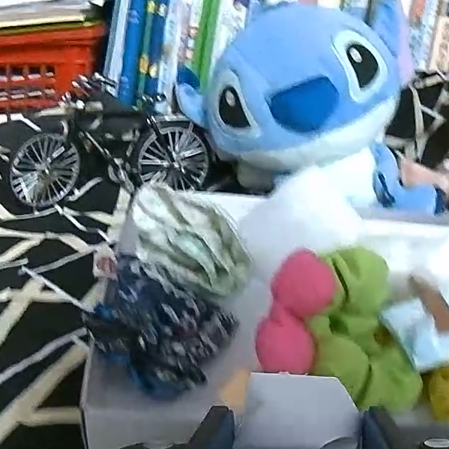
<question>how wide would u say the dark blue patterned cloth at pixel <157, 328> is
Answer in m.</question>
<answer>0.060m</answer>
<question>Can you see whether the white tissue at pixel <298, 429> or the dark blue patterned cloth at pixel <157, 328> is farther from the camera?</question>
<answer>the dark blue patterned cloth</answer>
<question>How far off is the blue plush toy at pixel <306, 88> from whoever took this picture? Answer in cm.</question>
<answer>36.5cm</answer>
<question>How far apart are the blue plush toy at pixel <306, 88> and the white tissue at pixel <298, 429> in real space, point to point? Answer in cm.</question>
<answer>27.9cm</answer>
